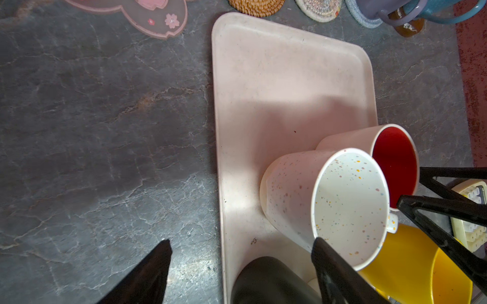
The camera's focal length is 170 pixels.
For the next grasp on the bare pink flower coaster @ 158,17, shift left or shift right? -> left
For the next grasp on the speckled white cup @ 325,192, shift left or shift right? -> right
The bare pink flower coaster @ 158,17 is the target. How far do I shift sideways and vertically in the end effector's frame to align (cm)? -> 8.6 centimetres left, then 12.5 centimetres up
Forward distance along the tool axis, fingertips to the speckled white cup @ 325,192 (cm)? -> around 9.6 centimetres
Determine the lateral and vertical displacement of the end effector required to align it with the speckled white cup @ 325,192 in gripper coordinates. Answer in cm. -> 10.0 centimetres right, then 4.3 centimetres down
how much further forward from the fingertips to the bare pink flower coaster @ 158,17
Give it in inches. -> around 6.3 inches
